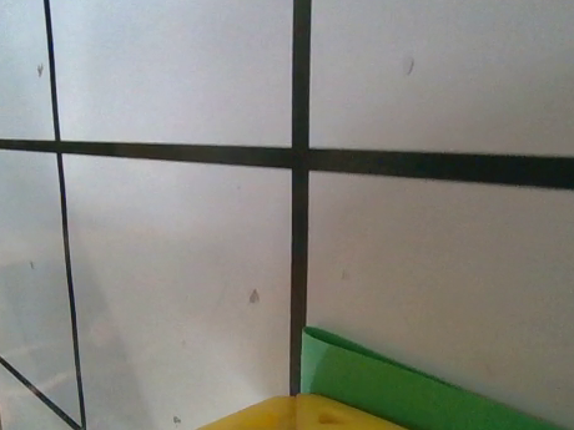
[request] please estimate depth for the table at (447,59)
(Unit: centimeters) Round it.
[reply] From where the picture was taken, the table at (447,59) is about 7 cm away.
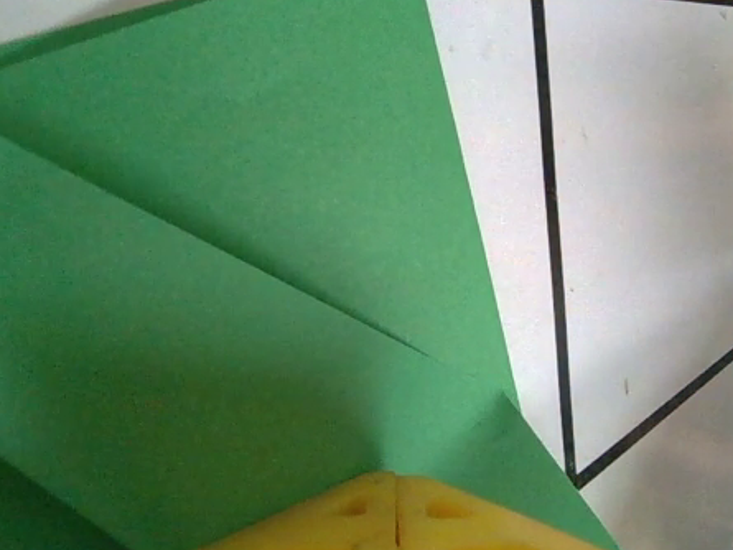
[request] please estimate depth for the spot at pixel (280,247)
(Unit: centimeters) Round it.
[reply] From where the picture was taken, the spot at pixel (280,247) is about 8 cm away.
